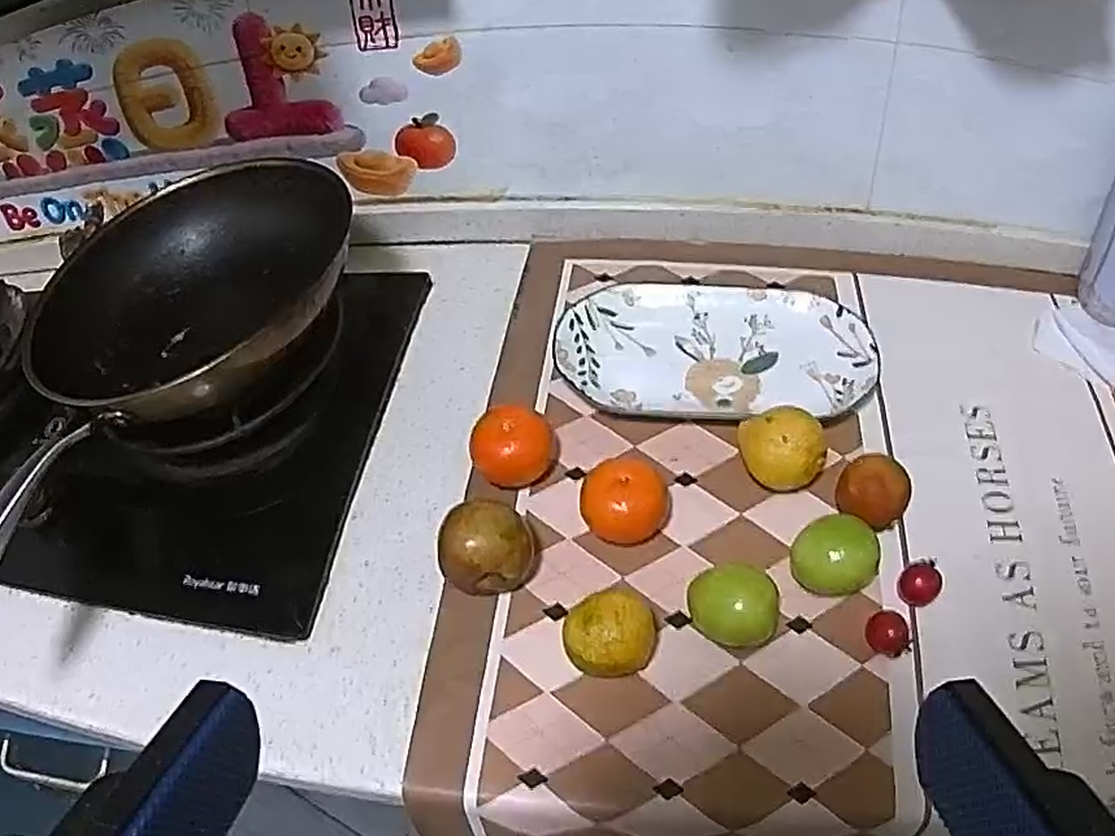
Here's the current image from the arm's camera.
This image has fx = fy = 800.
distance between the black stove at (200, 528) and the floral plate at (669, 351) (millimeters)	424
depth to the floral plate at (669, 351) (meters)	0.687
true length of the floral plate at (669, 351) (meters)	0.279
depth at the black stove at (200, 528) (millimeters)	594
